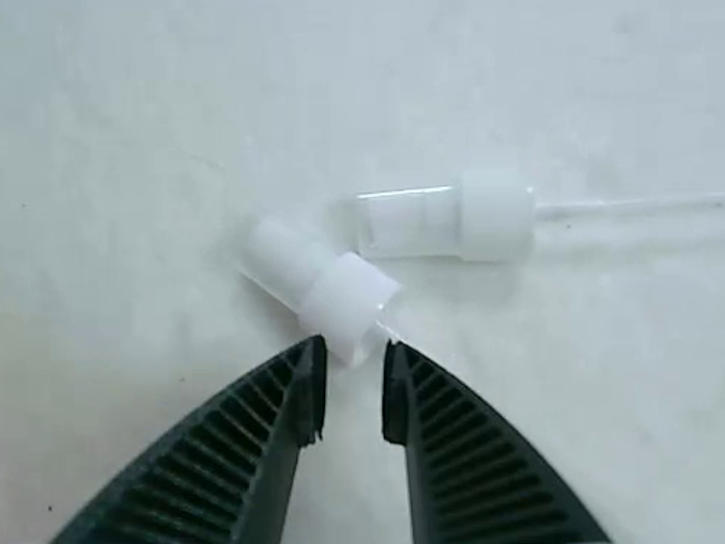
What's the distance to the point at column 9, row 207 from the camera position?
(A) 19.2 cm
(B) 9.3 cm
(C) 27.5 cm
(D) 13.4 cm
A
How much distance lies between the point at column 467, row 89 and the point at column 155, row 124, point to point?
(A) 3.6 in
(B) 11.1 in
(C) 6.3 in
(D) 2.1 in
A
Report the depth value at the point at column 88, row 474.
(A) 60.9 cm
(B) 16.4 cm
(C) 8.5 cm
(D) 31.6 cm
B
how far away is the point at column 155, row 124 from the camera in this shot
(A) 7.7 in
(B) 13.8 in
A
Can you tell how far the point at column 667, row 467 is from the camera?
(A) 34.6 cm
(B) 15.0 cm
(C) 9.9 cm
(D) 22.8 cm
B
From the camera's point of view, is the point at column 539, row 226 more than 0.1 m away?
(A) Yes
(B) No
A
